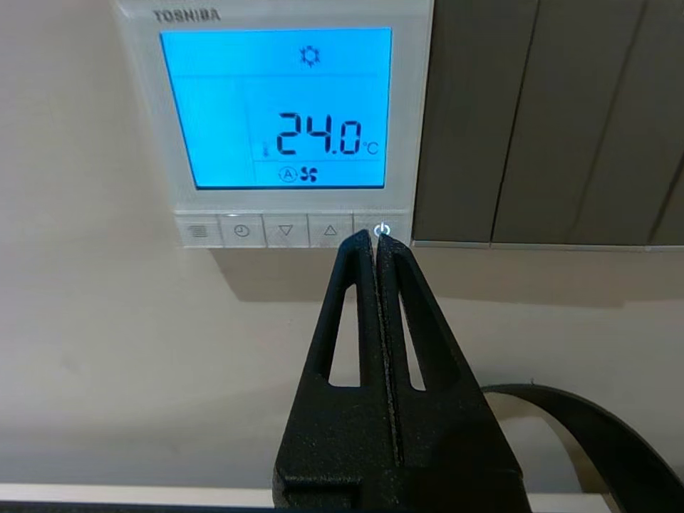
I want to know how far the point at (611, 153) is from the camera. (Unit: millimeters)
It's roughly 152 mm from the lens.
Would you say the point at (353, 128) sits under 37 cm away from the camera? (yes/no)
yes
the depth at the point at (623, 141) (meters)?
About 0.149 m.
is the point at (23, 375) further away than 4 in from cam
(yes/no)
yes
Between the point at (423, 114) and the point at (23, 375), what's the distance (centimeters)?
About 25.9 cm.
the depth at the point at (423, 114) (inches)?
Estimated at 5.6 in.
